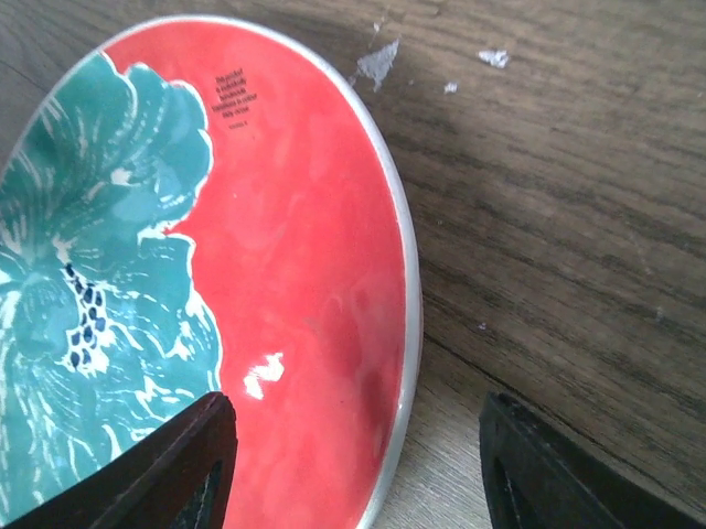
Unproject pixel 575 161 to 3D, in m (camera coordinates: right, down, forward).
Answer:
(0.068, -0.031, 0.129)

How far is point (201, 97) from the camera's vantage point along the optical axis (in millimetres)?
158

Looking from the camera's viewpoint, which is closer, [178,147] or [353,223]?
[353,223]

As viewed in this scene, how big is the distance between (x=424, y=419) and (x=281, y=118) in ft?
0.358

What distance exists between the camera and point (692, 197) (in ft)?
0.380

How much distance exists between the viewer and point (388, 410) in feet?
0.354

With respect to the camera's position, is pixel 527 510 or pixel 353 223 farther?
pixel 353 223

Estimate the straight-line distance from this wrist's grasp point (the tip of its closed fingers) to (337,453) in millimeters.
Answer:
29

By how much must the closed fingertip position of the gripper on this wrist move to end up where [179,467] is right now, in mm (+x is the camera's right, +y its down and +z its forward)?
(-32, 1, -20)

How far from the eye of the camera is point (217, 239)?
0.515 feet

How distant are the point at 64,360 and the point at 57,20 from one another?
20.6 cm

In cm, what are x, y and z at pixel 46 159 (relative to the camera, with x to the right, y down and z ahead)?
(-13.5, -4.7, 19.0)

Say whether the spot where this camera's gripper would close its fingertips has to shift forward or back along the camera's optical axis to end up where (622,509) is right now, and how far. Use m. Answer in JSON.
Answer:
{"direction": "back", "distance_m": 0.041}

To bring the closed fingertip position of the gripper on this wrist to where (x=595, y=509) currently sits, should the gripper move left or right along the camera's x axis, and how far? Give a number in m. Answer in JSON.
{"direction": "right", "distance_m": 0.032}

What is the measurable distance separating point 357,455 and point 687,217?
110mm

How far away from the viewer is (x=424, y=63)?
153 mm

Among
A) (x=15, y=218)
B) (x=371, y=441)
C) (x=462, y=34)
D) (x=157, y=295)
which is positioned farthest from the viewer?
(x=15, y=218)

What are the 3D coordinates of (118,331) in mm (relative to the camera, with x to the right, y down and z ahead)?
(-95, 27, 175)

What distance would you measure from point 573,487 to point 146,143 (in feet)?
0.594

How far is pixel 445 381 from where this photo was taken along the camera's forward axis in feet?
0.456

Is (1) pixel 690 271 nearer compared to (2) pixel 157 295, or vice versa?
(1) pixel 690 271

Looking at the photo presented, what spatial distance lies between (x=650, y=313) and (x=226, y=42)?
0.156m

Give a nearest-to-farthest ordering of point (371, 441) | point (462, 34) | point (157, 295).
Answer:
point (371, 441) → point (462, 34) → point (157, 295)

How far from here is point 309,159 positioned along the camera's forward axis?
0.441ft

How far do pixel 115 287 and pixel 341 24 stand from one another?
14.1 centimetres

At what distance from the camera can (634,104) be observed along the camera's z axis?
4.87 inches

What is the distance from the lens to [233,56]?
0.480 feet
